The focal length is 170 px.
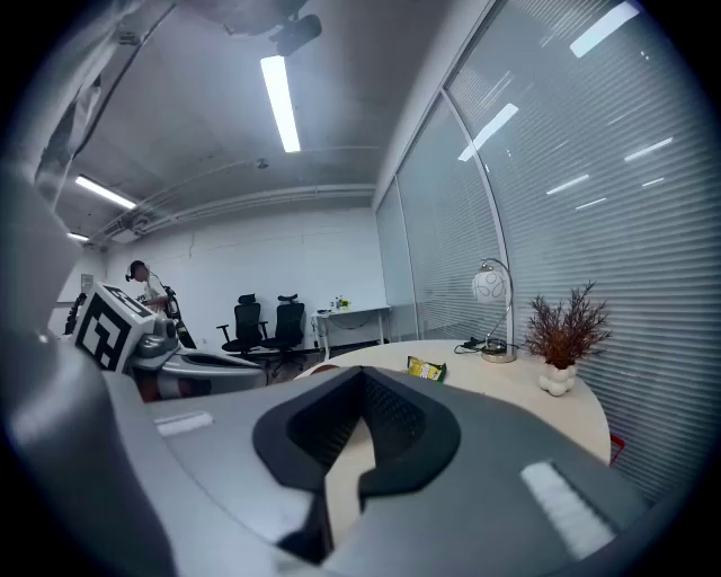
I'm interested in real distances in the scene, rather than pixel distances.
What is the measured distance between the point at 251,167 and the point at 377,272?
2.64m

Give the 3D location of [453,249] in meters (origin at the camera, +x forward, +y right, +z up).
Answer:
(1.071, 0.611, 0.238)

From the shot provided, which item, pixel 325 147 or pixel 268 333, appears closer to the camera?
pixel 325 147

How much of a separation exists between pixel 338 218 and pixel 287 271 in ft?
4.23

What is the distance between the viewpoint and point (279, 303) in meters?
2.67

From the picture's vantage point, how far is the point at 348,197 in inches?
117.03

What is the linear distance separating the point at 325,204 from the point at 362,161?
101.1cm

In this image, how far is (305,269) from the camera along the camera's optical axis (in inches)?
109.70

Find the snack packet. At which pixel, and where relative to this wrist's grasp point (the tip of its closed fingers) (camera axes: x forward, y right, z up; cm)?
(426, 367), offset (46.3, 23.7, -25.4)

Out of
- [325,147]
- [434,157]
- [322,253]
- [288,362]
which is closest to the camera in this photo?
[434,157]

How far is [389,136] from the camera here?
69.60 inches

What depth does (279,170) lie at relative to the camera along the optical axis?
7.394 feet

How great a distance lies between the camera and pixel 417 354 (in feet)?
2.44

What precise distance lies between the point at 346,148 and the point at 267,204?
1695 millimetres

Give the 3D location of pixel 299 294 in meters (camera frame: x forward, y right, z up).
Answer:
(2.736, -1.077, -0.170)

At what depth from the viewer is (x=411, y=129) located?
4.069 feet

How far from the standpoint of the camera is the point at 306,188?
245.9cm

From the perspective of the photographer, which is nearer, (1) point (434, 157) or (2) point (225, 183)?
(1) point (434, 157)
